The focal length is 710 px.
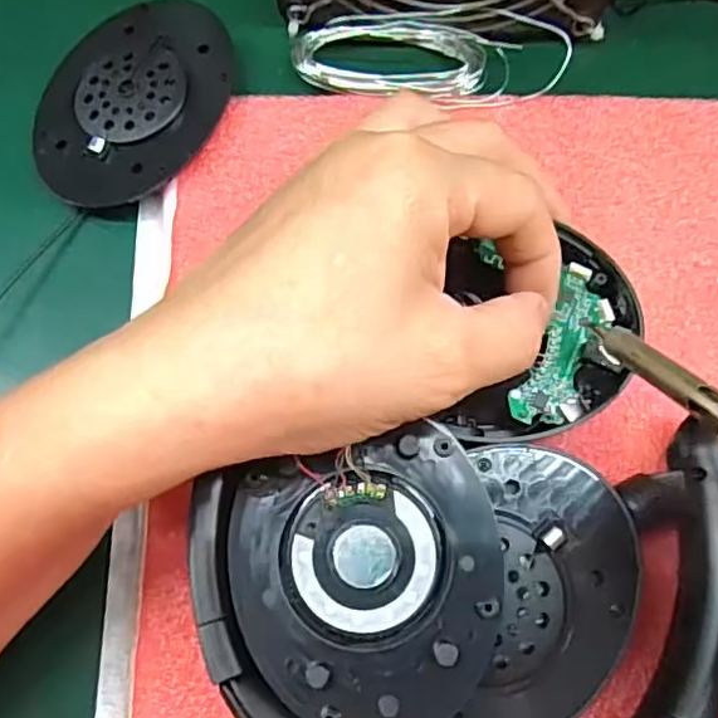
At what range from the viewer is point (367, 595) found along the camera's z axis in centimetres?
18.1

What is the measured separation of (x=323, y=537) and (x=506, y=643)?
0.06m

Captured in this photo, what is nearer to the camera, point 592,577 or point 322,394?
point 322,394

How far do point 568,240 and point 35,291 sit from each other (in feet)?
0.59

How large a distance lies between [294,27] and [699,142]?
0.15 m

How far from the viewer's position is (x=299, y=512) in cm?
18.8

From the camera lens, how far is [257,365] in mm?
149

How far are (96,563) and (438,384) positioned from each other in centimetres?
13.2

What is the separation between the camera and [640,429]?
0.23 m

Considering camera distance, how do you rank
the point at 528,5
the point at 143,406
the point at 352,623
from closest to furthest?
the point at 143,406 → the point at 352,623 → the point at 528,5

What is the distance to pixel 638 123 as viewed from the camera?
10.06 inches

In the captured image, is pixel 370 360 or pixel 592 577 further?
pixel 592 577

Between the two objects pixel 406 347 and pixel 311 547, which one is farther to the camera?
pixel 311 547

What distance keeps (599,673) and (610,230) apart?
142 mm

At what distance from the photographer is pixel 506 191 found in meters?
0.18

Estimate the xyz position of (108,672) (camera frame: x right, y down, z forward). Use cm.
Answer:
(-7.6, 9.6, 21.8)

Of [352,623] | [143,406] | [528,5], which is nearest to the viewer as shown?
[143,406]

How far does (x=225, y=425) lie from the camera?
0.499 ft

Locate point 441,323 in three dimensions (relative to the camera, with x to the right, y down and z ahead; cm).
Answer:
(1.9, -0.8, 16.4)

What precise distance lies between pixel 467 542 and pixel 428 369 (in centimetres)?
5.4

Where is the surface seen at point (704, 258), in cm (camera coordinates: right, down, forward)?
(11.9, -3.5, 24.4)

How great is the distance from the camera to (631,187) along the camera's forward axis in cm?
25.0

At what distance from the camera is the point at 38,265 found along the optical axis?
0.25 m
